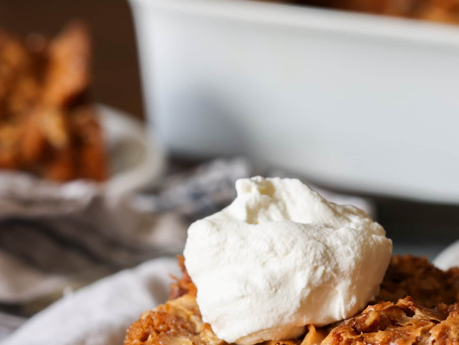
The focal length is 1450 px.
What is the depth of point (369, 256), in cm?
34.5
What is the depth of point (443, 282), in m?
0.373
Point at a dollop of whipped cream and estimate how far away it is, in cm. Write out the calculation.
Location: (282, 261)
Edge pixels: (190, 274), (391, 246)
Size in the image = √((391 - 190)² + (274 - 246)²) = 203 px
Real size ≈ 4.8 cm
Distance from the camera = focal length · real size / size in the image = 1450 · 4.8 / 203 = 34.3 cm
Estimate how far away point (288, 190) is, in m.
0.358
